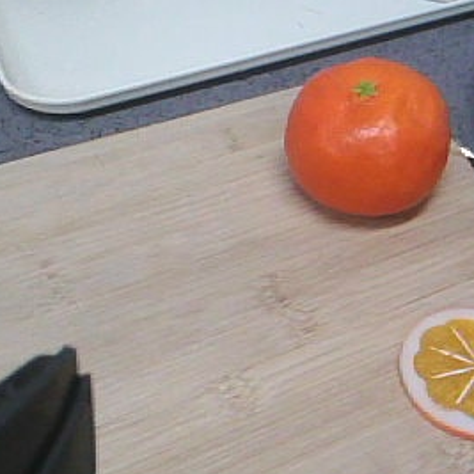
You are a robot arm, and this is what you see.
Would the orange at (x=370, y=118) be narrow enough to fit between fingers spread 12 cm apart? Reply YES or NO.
YES
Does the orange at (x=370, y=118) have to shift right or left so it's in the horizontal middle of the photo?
left
